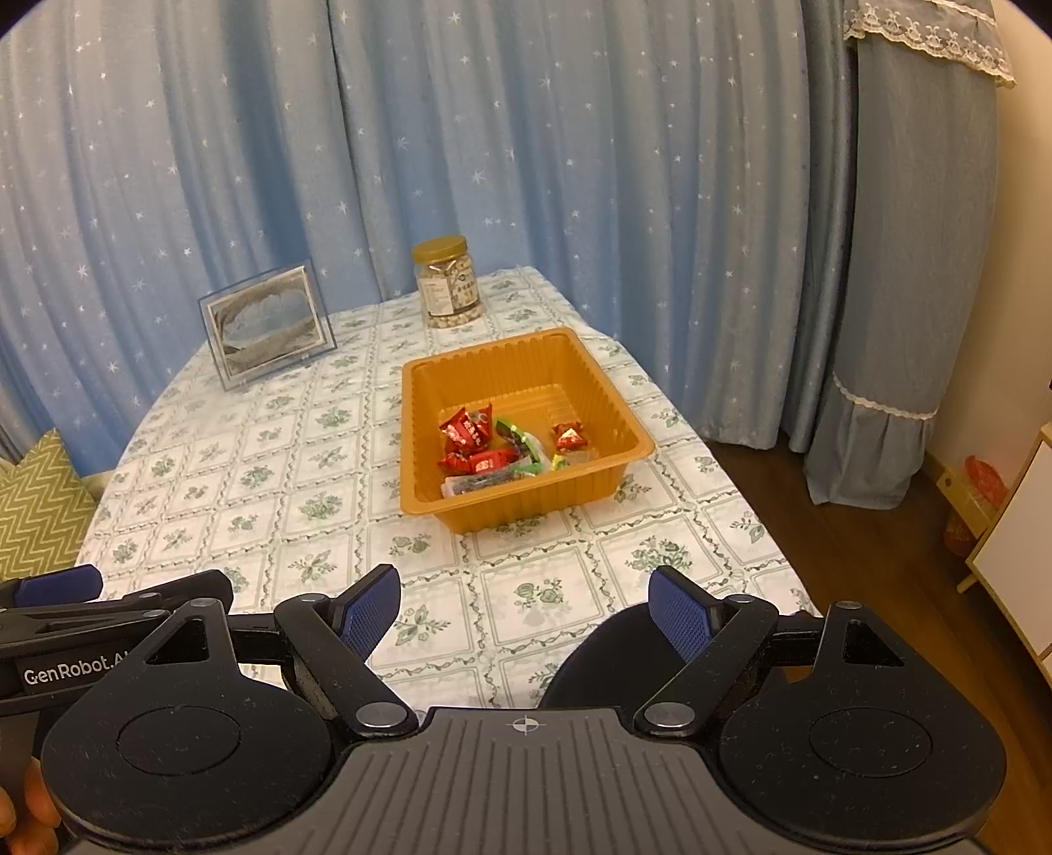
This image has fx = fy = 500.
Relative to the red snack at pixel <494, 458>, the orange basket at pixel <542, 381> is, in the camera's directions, 2 inches to the right, 4 inches up and 5 inches forward.
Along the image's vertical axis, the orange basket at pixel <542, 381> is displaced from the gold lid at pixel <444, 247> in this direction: down.
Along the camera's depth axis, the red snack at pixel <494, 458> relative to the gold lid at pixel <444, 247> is closer.
